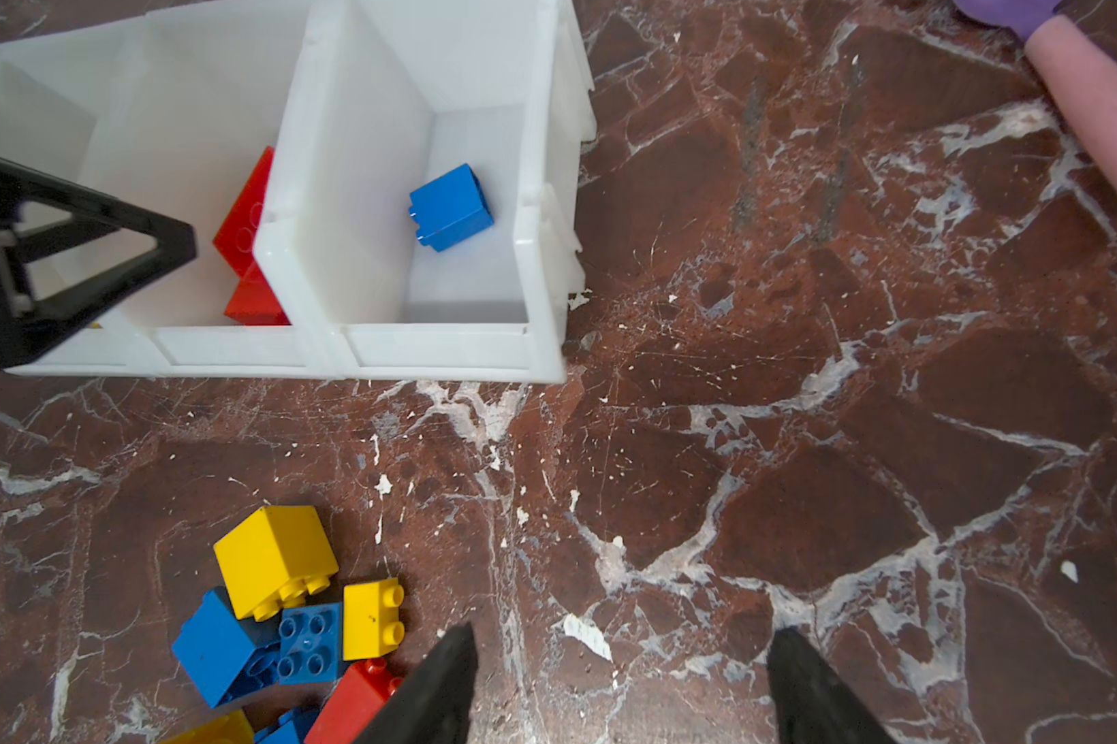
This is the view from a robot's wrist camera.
Which way should the small yellow brick at (371, 627) be pushed to move it toward the nearest side edge of the photo, right or left? -> left
To drag the studs-up dark blue brick at (312, 625) toward the centre of the photo, which way should it be pulled, right or left? -> right
